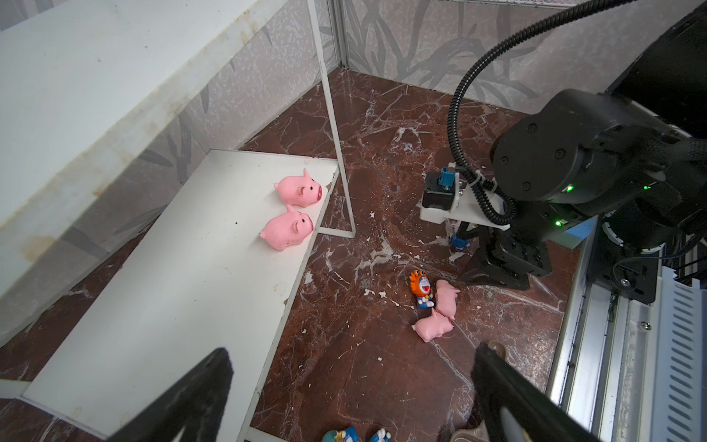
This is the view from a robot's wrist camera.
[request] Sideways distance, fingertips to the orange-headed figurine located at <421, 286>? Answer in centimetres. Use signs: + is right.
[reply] 10.2
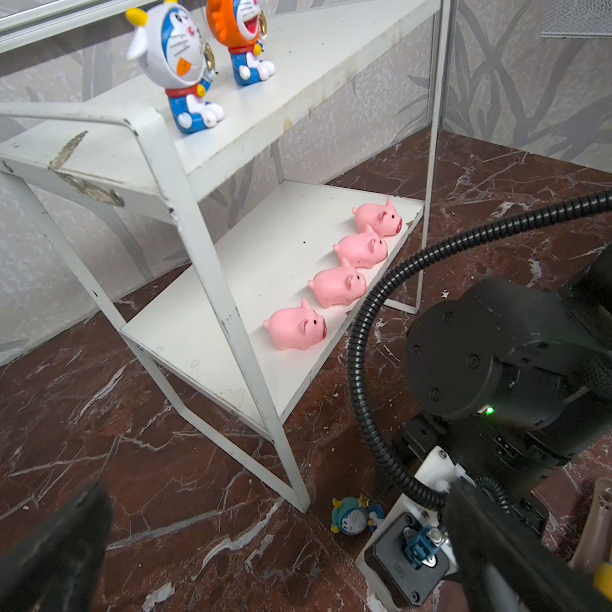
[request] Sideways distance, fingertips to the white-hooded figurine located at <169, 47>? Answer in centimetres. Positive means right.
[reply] -4.1
